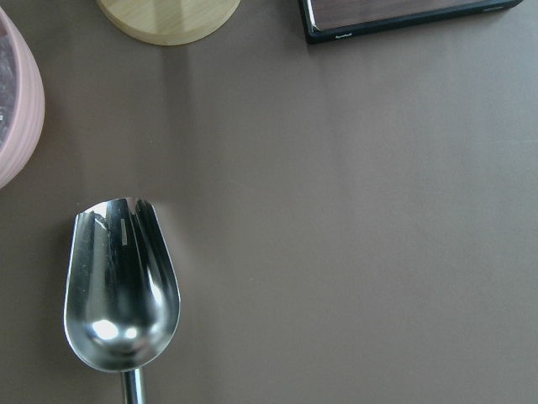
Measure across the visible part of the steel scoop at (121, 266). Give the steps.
Real span: about 14.9 cm
Endpoints: (121, 199), (121, 373)
Apparent span = 373 - 199 = 174 px
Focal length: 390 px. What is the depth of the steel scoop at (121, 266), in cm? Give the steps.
Distance from the camera = focal length * real span / apparent span = 390 * 14.9 / 174 = 33.4 cm
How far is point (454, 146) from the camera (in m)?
0.371
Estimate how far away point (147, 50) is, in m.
0.371
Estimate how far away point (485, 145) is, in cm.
37.2
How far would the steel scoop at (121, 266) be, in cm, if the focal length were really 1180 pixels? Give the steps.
Distance from the camera = focal length * real span / apparent span = 1180 * 14.9 / 174 = 101.0 cm
